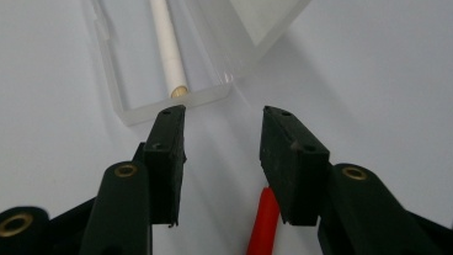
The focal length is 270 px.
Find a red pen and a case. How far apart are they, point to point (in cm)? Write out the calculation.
Red pen: pixel (262, 223), depth ≈ 13.5 cm
Case: pixel (121, 52), depth ≈ 19.0 cm
Gap in the image plane ≈ 13.1 cm
Depth gap = 19.0 - 13.5 = 5.5 cm
Distance = √(gap in the image plane² + depth gap²) = √(13.1² + 5.5²) = 14.2 cm
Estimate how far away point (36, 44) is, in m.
0.192
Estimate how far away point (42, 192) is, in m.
0.147
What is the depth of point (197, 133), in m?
0.164
